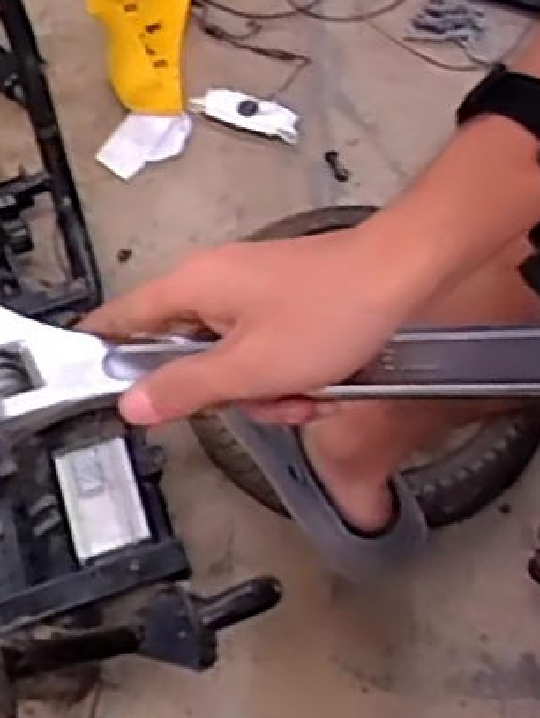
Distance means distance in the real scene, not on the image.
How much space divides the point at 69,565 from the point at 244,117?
0.63 metres

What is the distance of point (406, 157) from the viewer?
1239 millimetres

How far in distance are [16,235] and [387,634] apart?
1.771 feet

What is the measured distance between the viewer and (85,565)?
0.91 meters

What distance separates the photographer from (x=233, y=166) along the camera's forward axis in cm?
124.6

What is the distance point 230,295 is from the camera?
0.39 metres

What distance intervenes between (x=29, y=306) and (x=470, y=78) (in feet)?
2.28

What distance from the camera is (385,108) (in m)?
1.30

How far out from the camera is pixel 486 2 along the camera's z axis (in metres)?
1.40

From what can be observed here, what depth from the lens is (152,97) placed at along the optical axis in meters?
1.26

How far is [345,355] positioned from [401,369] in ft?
0.18

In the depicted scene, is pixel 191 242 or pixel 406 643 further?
pixel 191 242

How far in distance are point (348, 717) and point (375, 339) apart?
601 millimetres

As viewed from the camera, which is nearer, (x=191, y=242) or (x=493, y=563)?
(x=493, y=563)

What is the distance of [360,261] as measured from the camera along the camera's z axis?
1.290ft

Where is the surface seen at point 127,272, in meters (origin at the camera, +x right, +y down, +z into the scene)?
(-0.164, -0.100, 1.140)

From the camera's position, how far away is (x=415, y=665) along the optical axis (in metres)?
0.92

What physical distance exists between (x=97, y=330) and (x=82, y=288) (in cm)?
62.9

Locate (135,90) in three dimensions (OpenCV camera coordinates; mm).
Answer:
(-176, -351, 1262)

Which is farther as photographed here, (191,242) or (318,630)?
(191,242)

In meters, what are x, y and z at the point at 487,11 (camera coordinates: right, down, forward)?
(0.314, -0.496, 1.393)
